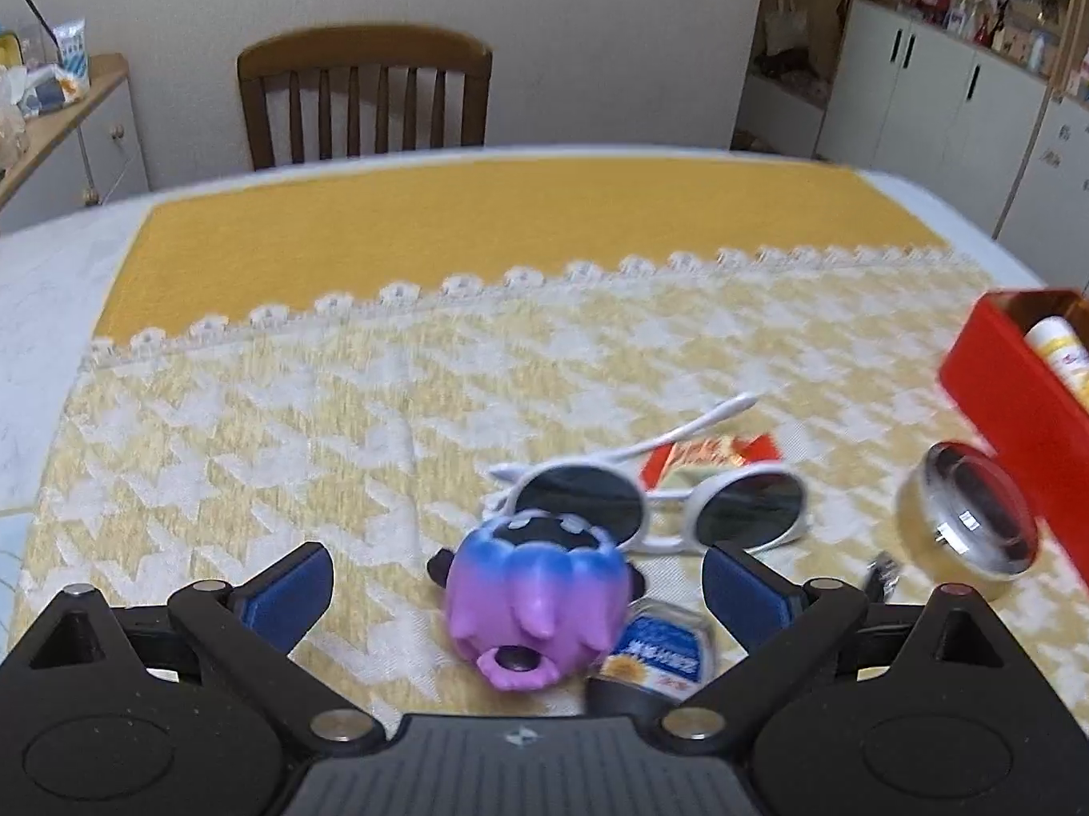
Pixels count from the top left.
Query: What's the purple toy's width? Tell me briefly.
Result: I'd put it at 0.053 metres.
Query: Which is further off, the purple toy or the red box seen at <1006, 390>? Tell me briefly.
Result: It's the red box.
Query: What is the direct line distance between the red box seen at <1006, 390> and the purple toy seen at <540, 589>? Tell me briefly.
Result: Close to 0.281 metres.
